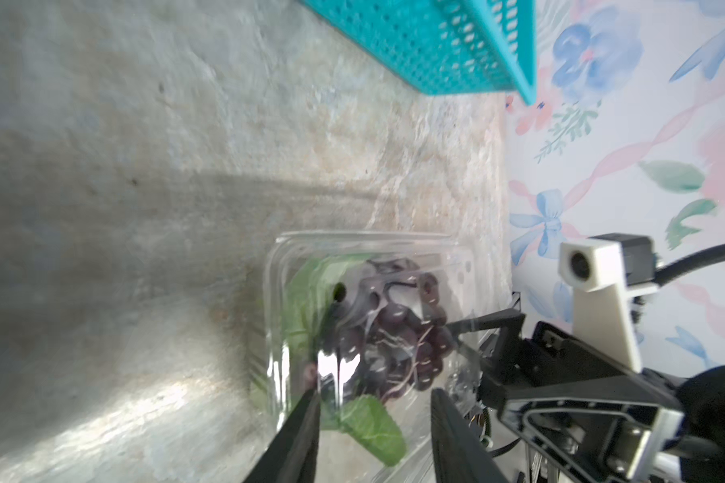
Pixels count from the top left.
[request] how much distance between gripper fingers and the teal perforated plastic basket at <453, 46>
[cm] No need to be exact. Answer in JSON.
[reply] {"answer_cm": 22}
